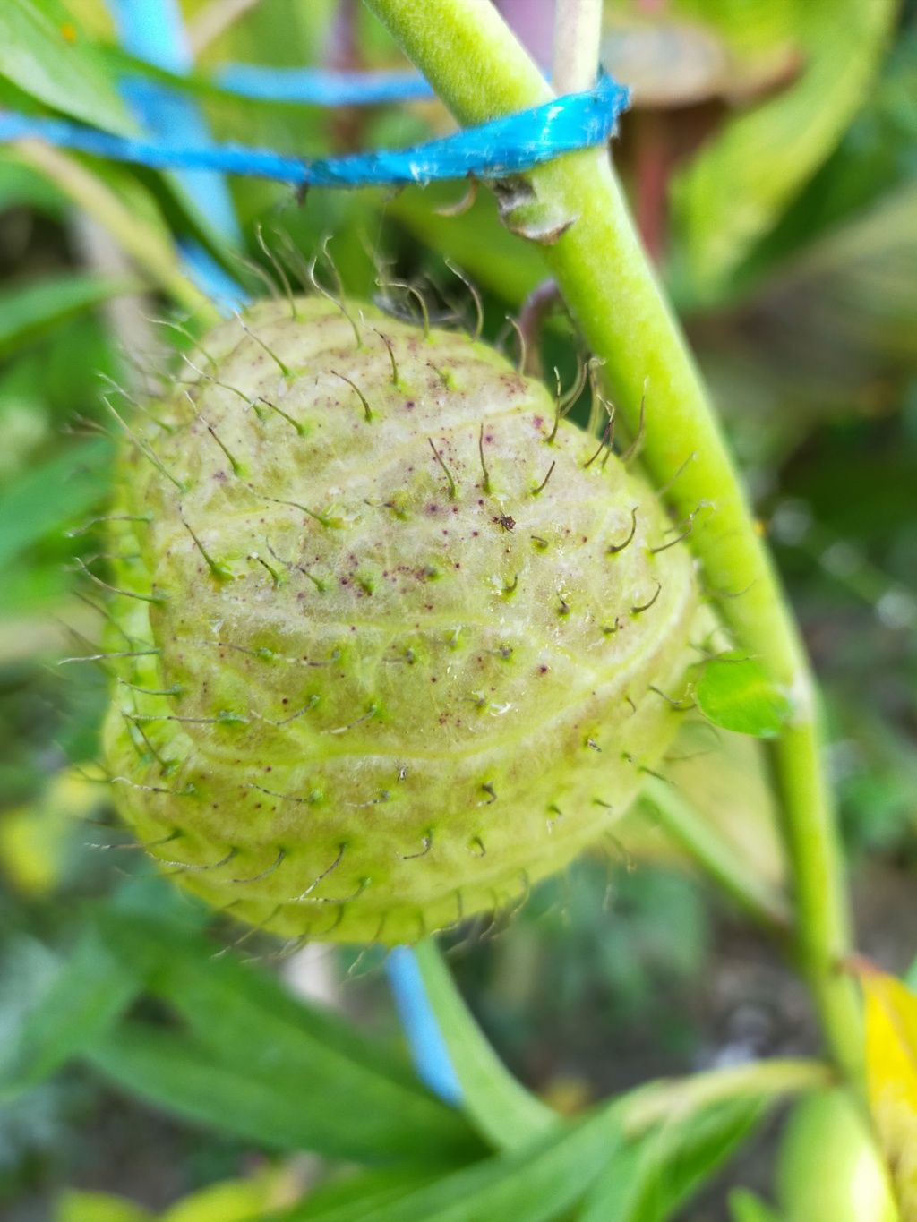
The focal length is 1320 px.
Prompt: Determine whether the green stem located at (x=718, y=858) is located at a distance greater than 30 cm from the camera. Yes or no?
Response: no

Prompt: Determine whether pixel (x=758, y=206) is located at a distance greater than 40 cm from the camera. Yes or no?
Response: no

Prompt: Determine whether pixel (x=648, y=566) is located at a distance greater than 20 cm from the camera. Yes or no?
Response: no

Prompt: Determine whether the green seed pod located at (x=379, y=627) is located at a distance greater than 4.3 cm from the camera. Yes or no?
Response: yes

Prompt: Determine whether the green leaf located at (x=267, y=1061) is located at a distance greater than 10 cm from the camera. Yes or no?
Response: yes

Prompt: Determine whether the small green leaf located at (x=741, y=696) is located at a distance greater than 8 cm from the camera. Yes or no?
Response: yes

